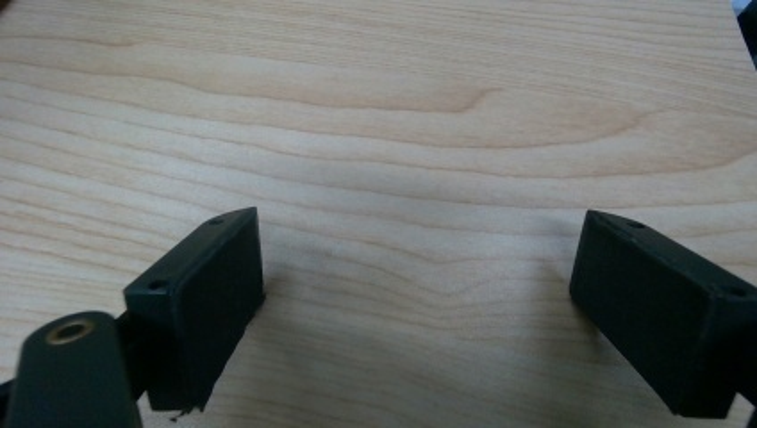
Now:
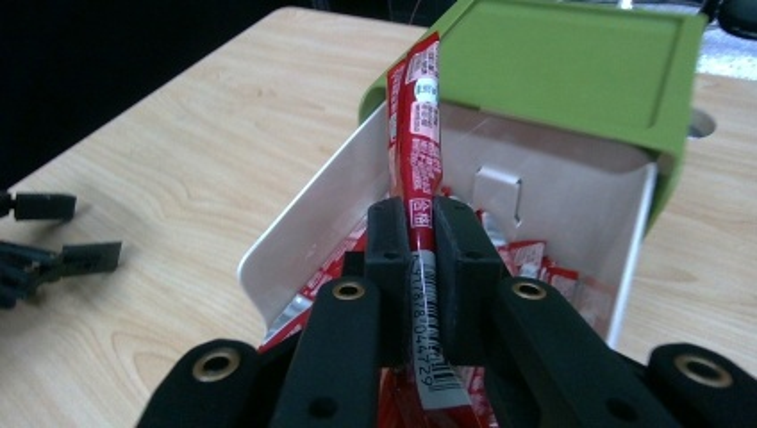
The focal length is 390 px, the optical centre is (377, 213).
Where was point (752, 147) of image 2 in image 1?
out of view
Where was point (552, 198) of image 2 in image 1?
out of view
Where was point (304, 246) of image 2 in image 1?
out of view
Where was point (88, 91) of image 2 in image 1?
out of view
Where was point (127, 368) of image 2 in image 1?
out of view
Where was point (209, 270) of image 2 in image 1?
out of view
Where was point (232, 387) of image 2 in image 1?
on the gripper
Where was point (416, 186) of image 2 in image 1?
out of view
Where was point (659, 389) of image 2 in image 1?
on the gripper
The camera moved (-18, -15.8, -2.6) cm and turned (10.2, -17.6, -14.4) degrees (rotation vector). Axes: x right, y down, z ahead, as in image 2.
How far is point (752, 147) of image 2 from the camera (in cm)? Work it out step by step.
Same point in image 1: out of view, so can't triangulate
Depth by eye ≈ 31.1 cm
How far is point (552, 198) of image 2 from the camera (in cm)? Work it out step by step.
Same point in image 1: out of view, so can't triangulate
Depth by eye ≈ 21.0 cm
